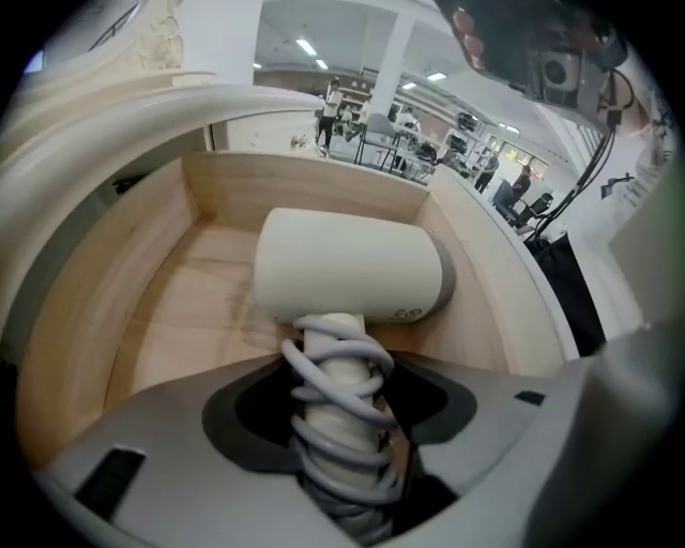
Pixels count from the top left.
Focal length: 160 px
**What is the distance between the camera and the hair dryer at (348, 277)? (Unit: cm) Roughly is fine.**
From the look of it, the hair dryer at (348, 277) is 9 cm from the camera.

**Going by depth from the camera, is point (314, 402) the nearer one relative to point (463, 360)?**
yes

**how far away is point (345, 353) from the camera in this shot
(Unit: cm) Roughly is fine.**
The estimated depth of point (345, 353) from the camera is 7 cm.

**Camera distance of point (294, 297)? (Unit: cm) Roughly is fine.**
In this image, the depth of point (294, 297) is roughly 9 cm.

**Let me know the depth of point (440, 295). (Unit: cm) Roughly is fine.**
The range from the camera to point (440, 295) is 9 cm.

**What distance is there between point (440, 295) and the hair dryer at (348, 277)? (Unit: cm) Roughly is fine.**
The real-world distance between point (440, 295) and the hair dryer at (348, 277) is approximately 6 cm.

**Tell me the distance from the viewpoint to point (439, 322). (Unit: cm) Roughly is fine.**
Point (439, 322) has a depth from the camera of 10 cm.

